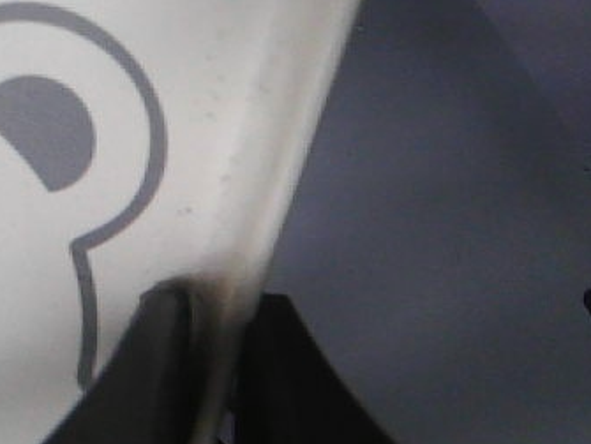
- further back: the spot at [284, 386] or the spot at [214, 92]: The spot at [214, 92].
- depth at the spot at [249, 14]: 4.4 in.
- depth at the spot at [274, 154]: 4.7 in.
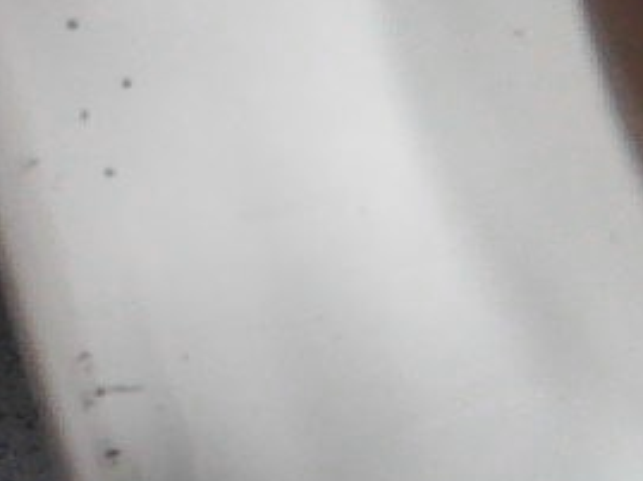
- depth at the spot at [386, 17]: 5.7 in.
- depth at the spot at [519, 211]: 5.9 in.
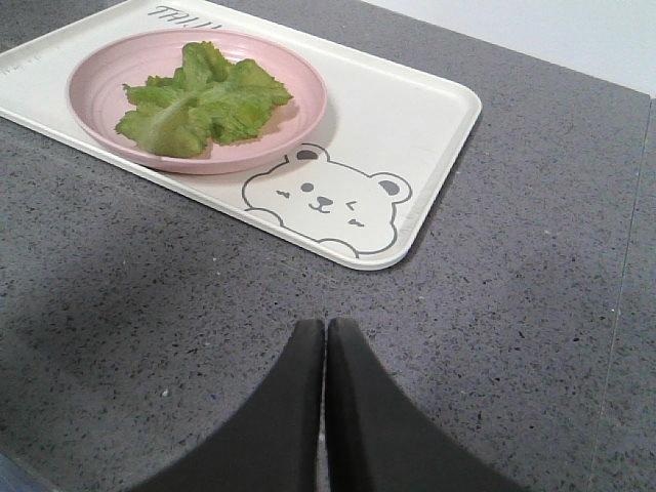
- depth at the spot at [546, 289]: 13.7 in.
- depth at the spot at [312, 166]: 15.9 in.
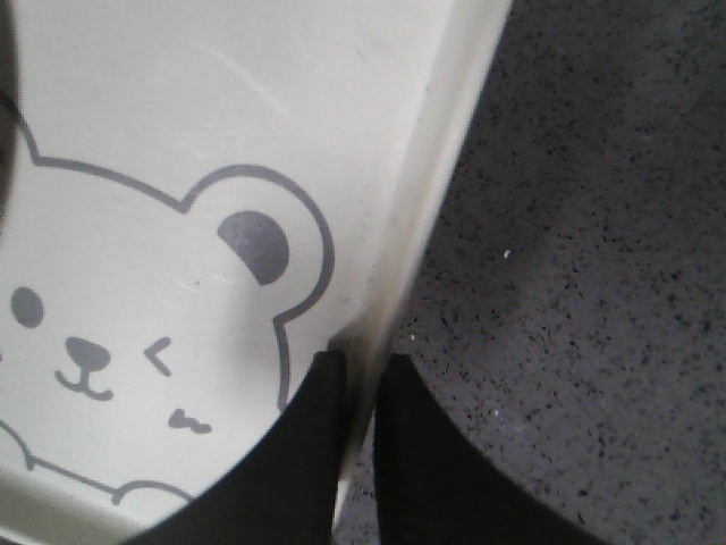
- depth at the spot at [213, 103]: 4.4 in.
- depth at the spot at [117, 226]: 4.8 in.
